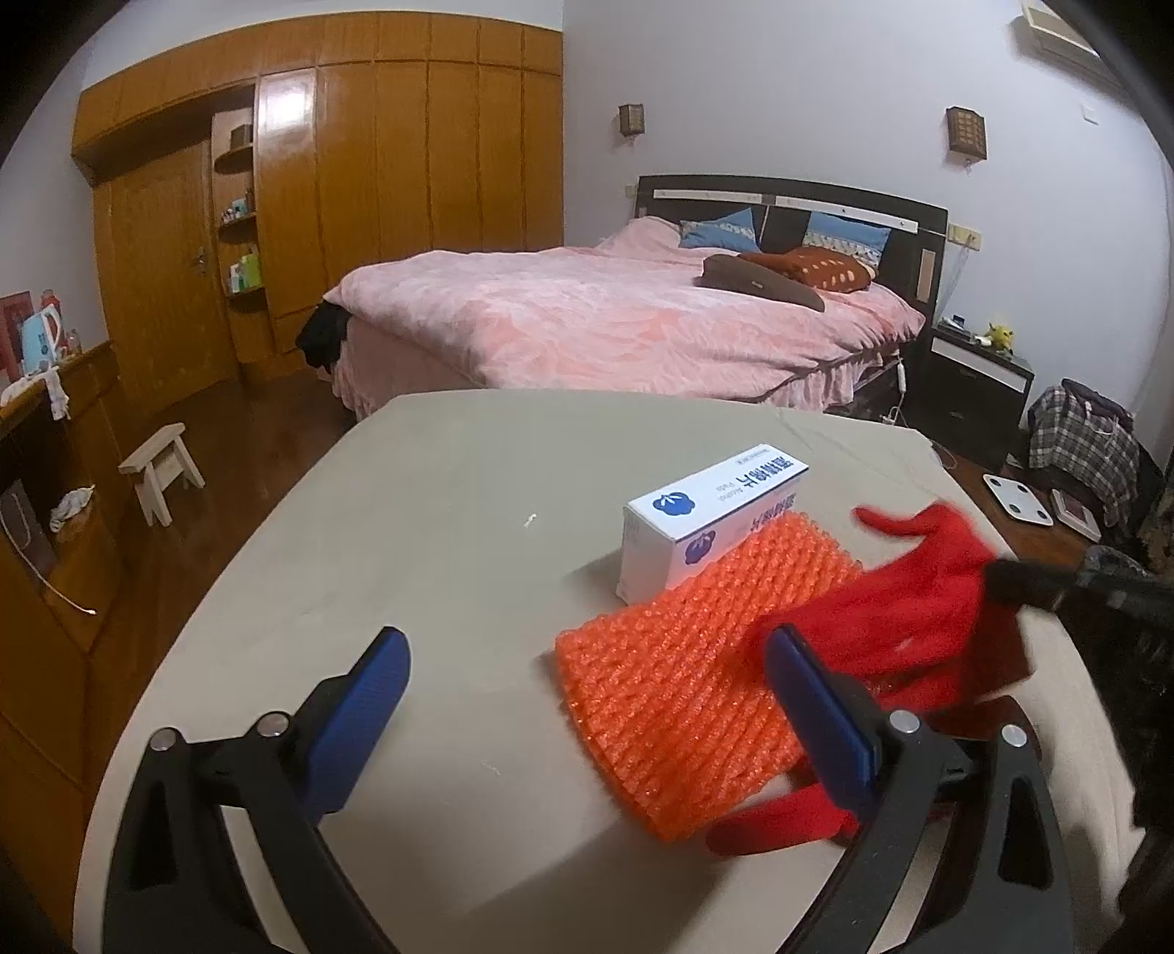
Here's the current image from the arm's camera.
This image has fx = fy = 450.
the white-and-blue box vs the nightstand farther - the nightstand
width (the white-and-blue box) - 38 mm
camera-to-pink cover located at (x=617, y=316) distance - 630 mm
